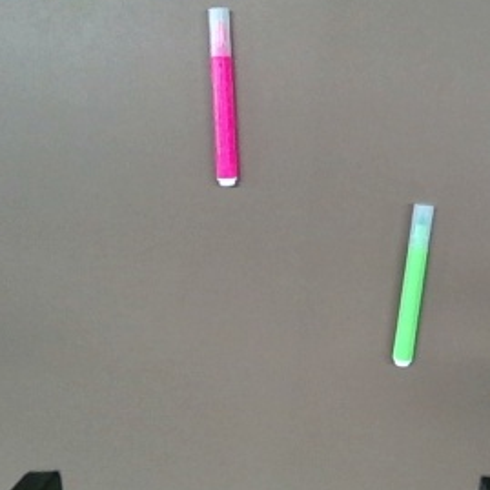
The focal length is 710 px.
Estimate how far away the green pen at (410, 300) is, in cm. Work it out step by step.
Physical size ≈ 13.3 cm
Opposite edges: (401, 367), (423, 204)
Apparent size = √((423 − 401)² + (367 − 204)²) = 164 px
Depth = focal length × physical size ÷ apparent size = 710 × 13.3 ÷ 164 = 57.6 cm
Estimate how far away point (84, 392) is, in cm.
59.1
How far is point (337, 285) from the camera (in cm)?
56.8
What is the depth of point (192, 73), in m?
0.54
